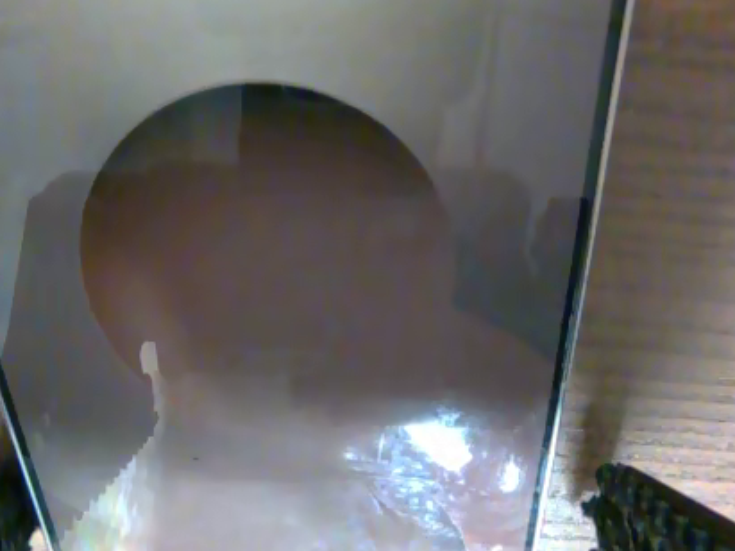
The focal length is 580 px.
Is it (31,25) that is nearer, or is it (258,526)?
(31,25)

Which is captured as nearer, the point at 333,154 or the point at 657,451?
the point at 333,154

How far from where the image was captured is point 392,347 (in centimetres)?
8.2

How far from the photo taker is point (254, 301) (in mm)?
78

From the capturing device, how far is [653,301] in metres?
0.087

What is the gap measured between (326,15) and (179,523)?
79 mm

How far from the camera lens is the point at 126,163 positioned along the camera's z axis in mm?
69

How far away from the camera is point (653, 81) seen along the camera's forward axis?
0.074m

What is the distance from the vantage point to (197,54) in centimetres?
6.5

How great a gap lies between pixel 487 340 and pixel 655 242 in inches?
1.04

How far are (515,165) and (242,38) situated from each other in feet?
0.118

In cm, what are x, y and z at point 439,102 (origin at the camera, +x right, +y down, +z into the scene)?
(0.8, -2.0, 7.0)

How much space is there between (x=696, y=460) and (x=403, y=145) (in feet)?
0.245

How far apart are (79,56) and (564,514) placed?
102 millimetres

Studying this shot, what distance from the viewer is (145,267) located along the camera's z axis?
74 mm

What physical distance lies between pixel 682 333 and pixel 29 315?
0.094 m

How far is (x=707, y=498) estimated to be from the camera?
10.4 centimetres

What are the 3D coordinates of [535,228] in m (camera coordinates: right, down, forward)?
(0.022, -0.006, 0.077)

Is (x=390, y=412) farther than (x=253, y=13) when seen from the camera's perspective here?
Yes

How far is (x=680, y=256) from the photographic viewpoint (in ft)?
0.276

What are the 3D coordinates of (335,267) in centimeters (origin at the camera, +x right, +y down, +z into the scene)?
(-0.4, -0.1, 7.7)
